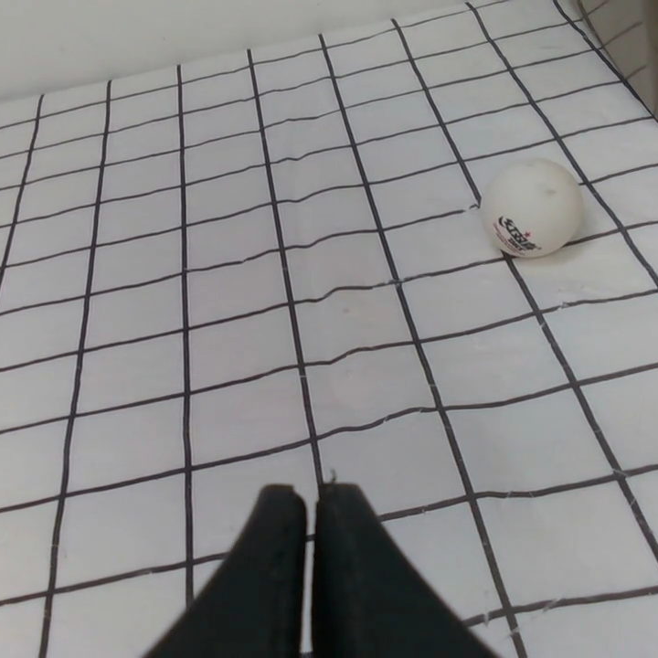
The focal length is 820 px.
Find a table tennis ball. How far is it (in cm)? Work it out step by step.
Pixel: (529, 206)
Endpoints: (488, 227), (579, 187)
Apparent span = √((579 - 488)² + (227 - 187)²) = 99 px
Actual span ≈ 3.7 cm
Depth = focal length · actual span / apparent span = 820 · 3.7 / 99 = 30.6 cm
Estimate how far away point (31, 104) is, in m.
0.54
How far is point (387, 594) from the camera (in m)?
0.09
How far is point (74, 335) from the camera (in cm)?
36.1
